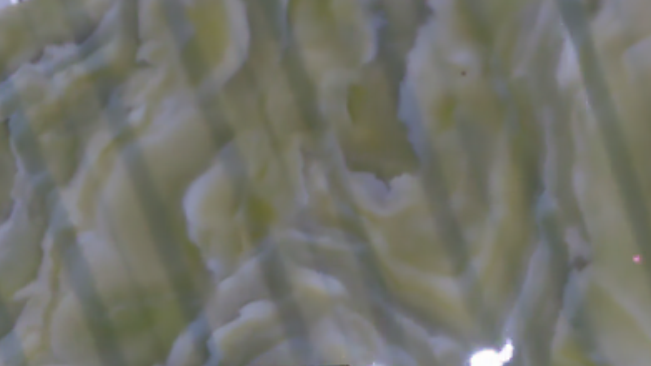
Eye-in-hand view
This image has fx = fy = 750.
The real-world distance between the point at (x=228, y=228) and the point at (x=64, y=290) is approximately 3.0 in.
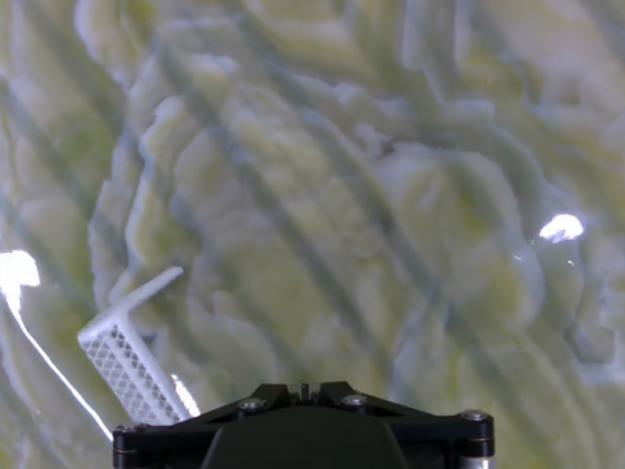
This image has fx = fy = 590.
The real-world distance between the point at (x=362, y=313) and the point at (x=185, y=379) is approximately 4.1 in.
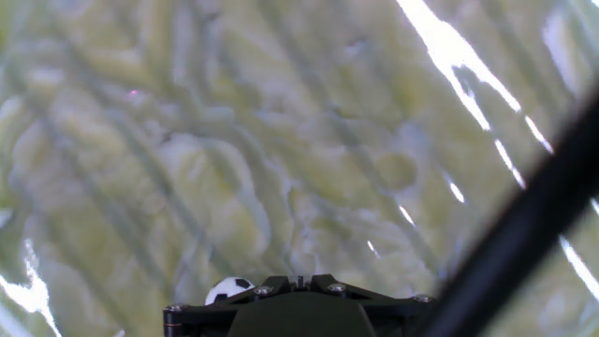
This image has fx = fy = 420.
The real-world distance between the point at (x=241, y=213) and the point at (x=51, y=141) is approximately 5.1 in.
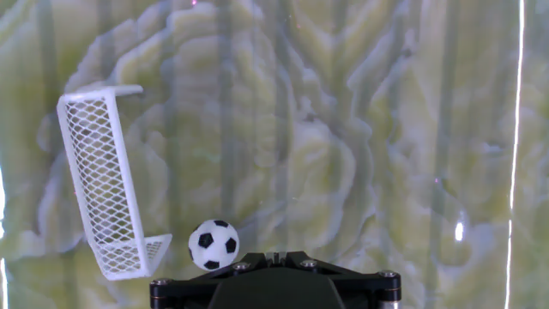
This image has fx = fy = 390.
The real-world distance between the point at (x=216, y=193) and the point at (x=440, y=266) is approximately 7.0 in.
